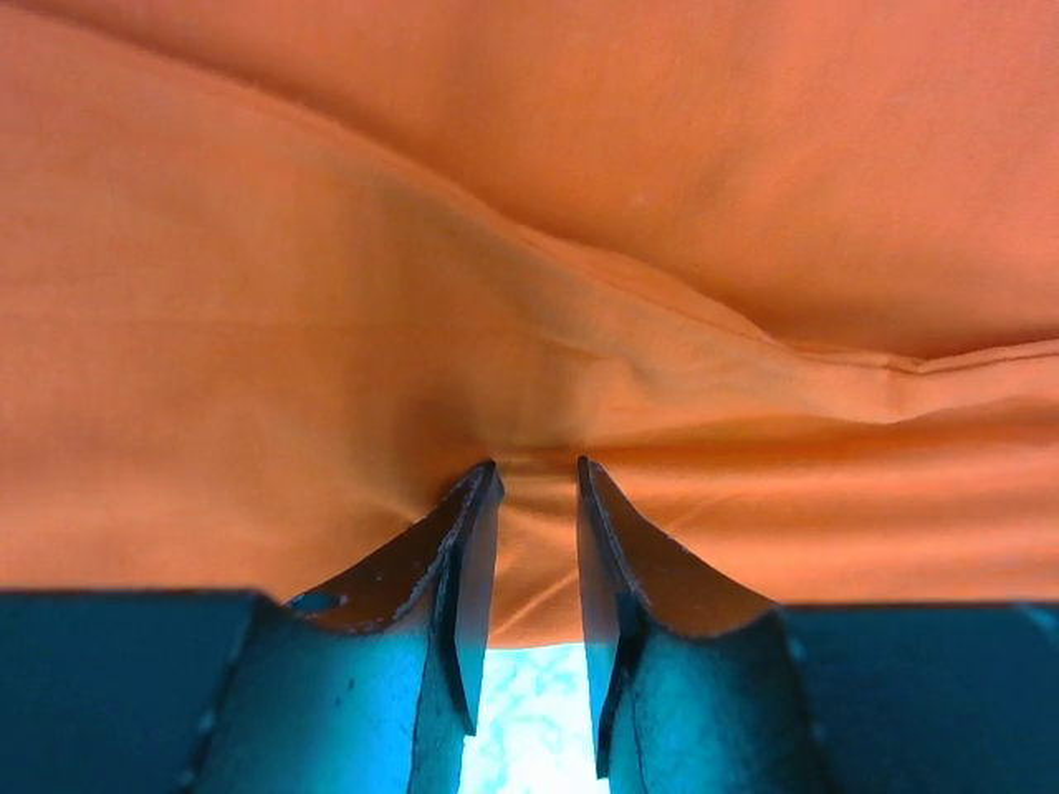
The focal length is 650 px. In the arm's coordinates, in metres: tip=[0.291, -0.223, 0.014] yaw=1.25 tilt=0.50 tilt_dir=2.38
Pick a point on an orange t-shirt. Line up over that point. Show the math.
Orange t-shirt: at (336, 252)
Going straight down, the gripper lands at: (531, 480)
Error right in the picture ≈ -0.037 m
Error up in the picture ≈ 0.053 m
Picture right, in the arm's axes = (cos(yaw), sin(yaw)) = (cos(1.25), sin(1.25)) = (0.315, 0.949)
Picture up, in the arm's axes = (-sin(yaw), cos(yaw)) = (-0.949, 0.315)
Move = error right × picture right + error up × picture up = -0.037 × (0.315, 0.949) + 0.053 × (-0.949, 0.315) = (-0.062, -0.018) m
Goal = tip + move = (0.291, -0.223) + (-0.062, -0.018) = (0.229, -0.241) m
Distance to move = √((-0.062)² + (-0.018)²) = 0.065 m
Lined up to begin with (within 0.02 m)? 0.065 ≥ 0.02, so no
